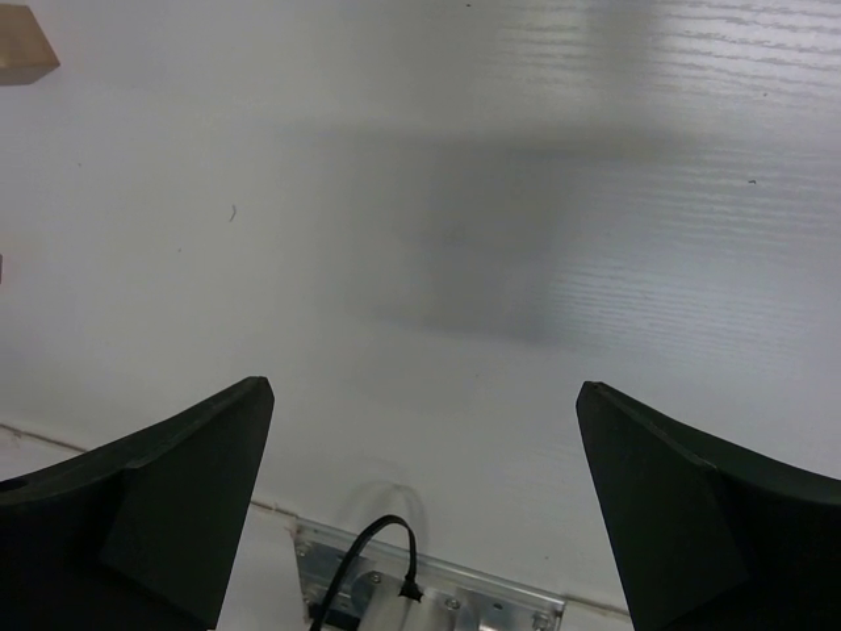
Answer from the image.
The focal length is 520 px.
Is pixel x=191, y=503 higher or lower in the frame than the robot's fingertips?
lower
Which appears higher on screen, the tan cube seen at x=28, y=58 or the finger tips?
the tan cube seen at x=28, y=58
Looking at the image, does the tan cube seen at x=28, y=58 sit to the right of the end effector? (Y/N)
N
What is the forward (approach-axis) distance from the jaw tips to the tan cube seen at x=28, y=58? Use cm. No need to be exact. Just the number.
20
